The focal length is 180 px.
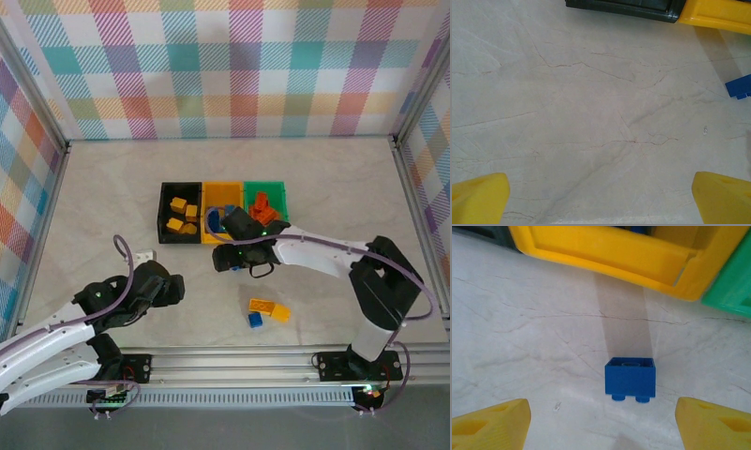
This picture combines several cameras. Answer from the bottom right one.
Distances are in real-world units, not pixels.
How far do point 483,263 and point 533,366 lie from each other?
0.107 m

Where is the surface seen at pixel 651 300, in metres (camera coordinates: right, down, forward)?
(0.039, -0.028, 0.137)

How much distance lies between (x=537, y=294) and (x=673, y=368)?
0.413 ft

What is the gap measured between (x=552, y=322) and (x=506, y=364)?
63 millimetres

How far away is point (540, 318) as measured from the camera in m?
0.160

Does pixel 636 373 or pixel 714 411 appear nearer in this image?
pixel 714 411

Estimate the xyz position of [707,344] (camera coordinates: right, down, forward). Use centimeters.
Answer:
(7.8, 0.4, 13.0)

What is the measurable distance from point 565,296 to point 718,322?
11.7cm

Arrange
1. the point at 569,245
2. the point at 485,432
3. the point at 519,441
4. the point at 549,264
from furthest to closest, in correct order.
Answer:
the point at 549,264 → the point at 569,245 → the point at 519,441 → the point at 485,432

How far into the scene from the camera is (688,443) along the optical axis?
0.267 feet

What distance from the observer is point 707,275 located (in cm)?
8.7

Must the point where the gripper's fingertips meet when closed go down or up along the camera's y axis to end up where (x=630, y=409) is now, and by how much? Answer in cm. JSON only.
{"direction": "down", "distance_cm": 2.2}

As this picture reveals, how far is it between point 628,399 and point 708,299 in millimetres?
93

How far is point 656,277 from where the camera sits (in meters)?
0.099

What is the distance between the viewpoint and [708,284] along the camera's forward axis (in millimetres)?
91

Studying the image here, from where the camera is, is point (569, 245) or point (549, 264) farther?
point (549, 264)

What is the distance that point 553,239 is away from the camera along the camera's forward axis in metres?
0.105

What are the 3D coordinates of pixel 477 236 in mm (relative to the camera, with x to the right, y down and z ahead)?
(-86, -72, 128)

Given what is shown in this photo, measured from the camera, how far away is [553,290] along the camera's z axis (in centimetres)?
15.5

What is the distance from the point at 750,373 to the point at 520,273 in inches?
7.68

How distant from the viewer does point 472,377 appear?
0.601 ft

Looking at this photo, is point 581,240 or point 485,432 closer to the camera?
point 485,432

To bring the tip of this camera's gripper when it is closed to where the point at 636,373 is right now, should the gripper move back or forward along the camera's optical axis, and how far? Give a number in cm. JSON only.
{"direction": "forward", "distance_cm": 2.0}

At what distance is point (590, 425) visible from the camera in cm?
15.7

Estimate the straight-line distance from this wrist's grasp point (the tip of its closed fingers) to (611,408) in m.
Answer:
0.064

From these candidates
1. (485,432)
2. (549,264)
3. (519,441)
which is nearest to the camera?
(485,432)

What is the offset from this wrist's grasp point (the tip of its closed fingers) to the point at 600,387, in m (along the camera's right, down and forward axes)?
(0.000, 0.006, 0.059)
